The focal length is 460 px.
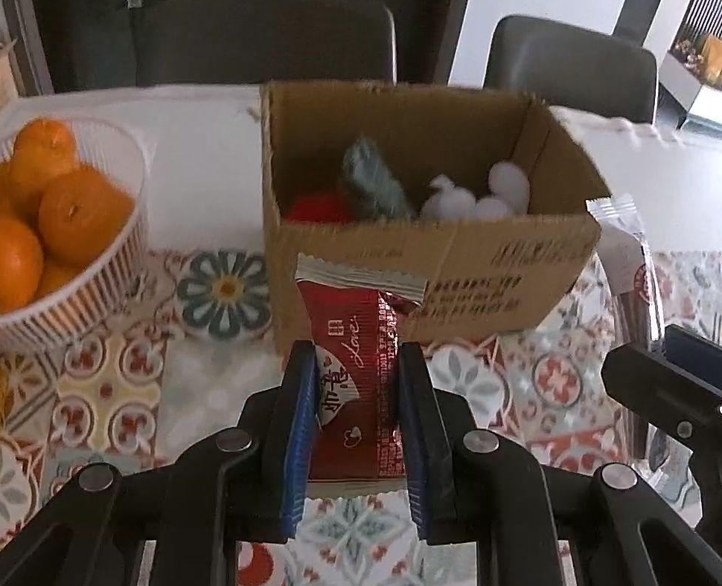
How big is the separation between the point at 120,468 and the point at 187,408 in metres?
0.071

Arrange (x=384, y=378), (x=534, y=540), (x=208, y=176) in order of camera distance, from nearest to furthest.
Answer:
(x=534, y=540), (x=384, y=378), (x=208, y=176)

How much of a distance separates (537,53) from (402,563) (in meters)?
0.717

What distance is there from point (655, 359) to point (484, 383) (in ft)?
0.825

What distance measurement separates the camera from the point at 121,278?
1.107 ft

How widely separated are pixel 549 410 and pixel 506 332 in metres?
0.080

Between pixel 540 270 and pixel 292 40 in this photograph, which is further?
pixel 292 40

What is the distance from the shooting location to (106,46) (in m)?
1.268

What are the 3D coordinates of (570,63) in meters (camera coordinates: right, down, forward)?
(0.357, -0.376, 0.641)

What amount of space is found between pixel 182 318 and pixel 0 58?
148.4cm

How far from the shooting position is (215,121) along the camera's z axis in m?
0.516

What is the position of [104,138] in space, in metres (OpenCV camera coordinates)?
(-0.262, -0.150, 0.393)

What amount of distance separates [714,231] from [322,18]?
0.642m

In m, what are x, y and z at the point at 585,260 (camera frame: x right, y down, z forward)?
(0.164, -0.020, 0.305)

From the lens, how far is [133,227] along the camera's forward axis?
1.049 feet

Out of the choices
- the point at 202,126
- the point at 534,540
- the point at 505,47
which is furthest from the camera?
the point at 505,47

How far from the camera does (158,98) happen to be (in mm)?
535

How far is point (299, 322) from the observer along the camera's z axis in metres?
0.307

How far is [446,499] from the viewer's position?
7.3 cm

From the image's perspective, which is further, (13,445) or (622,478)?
(13,445)

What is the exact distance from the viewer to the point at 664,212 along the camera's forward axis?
1.721 feet

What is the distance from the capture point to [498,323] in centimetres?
36.3

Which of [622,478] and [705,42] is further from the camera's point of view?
[705,42]
